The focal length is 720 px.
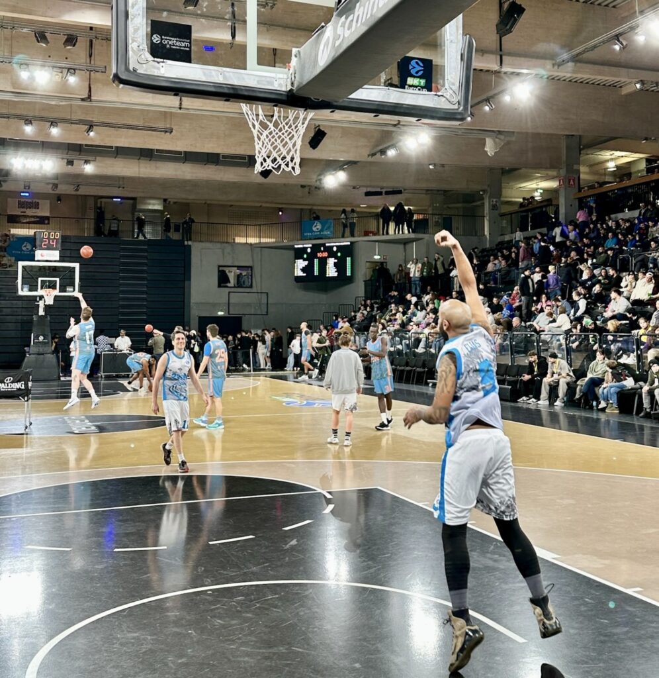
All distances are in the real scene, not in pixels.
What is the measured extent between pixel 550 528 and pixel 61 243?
1202 inches

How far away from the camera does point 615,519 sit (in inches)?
258

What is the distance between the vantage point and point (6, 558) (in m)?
5.52

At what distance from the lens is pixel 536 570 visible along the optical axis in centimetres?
396

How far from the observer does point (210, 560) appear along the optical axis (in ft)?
18.0

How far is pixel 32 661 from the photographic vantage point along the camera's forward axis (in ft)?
12.4

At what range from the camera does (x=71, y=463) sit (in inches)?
373

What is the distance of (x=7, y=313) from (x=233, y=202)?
12.0 metres

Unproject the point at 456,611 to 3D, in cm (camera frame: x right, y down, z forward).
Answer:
(68, 146, 386)

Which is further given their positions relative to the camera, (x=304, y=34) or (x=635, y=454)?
(x=635, y=454)

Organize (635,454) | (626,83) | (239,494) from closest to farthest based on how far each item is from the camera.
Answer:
(239,494)
(635,454)
(626,83)

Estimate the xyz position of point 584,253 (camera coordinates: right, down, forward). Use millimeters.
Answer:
(7900, -2633, 22297)

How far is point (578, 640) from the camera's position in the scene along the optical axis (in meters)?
4.00

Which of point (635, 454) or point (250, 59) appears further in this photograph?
point (635, 454)

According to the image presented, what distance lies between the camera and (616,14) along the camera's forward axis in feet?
52.9

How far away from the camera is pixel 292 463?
9.38m

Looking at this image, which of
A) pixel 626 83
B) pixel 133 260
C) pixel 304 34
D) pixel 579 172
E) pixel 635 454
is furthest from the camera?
pixel 133 260

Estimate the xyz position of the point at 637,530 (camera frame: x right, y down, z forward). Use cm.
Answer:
(265, 165, 619)

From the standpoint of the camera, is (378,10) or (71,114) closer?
(378,10)

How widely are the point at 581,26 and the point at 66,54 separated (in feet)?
40.0

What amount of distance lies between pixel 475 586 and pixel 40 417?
1169 centimetres

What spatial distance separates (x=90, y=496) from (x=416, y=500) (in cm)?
342

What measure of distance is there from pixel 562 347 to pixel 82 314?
10519 millimetres
